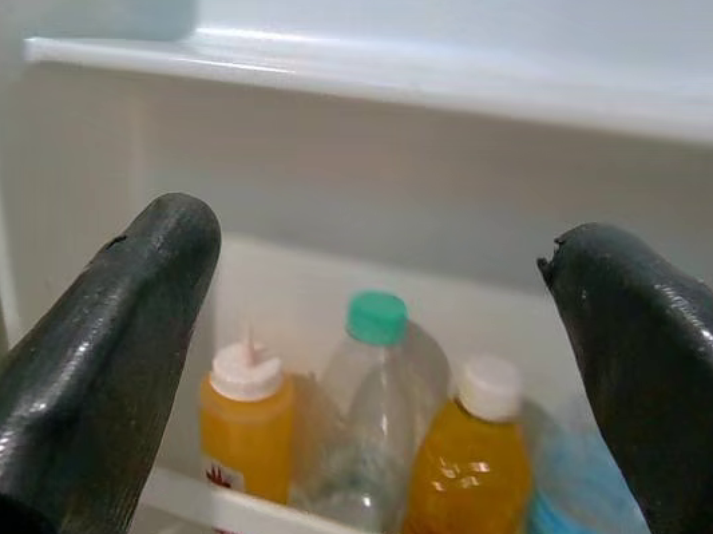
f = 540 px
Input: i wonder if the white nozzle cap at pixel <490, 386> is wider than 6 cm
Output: no
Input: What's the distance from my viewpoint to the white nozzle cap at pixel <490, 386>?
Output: The white nozzle cap at pixel <490, 386> sits about 23.3 cm away.
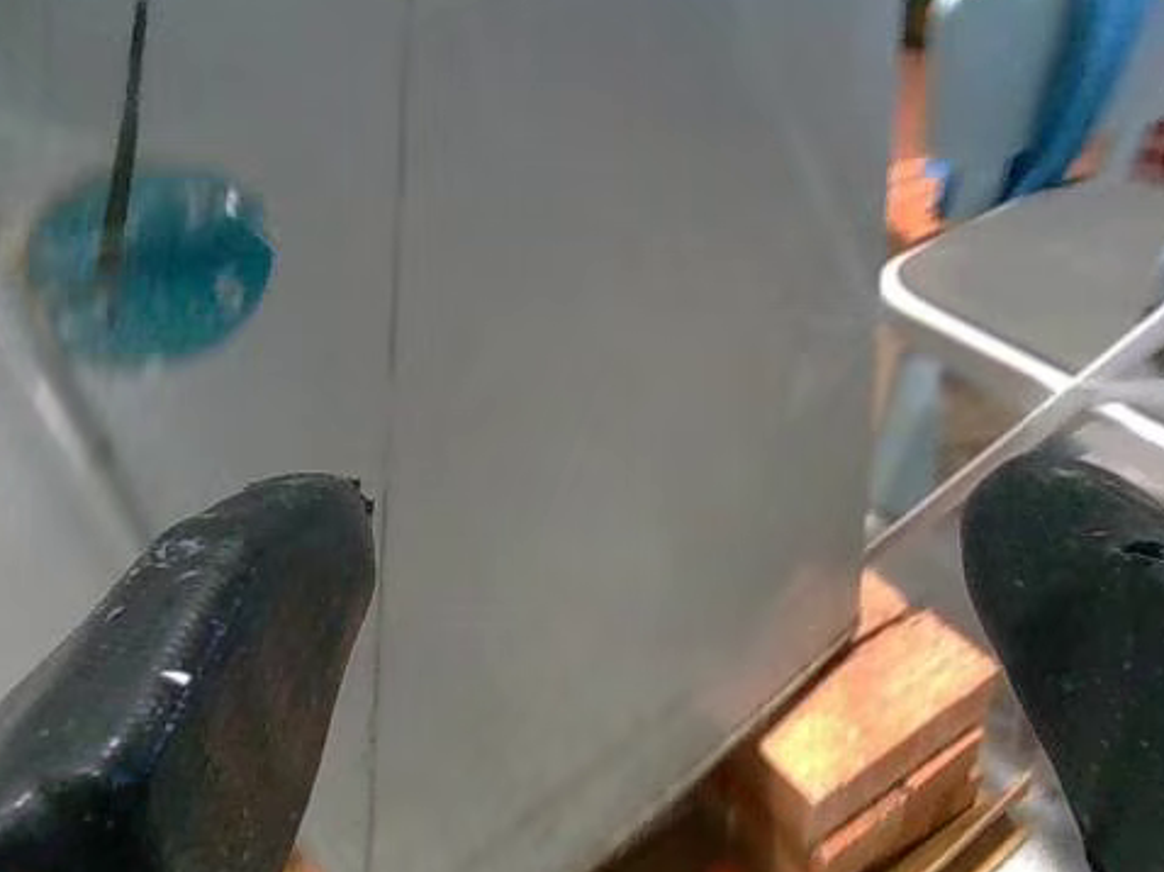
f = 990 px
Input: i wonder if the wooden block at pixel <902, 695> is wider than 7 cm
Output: yes
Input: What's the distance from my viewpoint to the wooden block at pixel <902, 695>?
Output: The wooden block at pixel <902, 695> sits about 78.3 cm away.
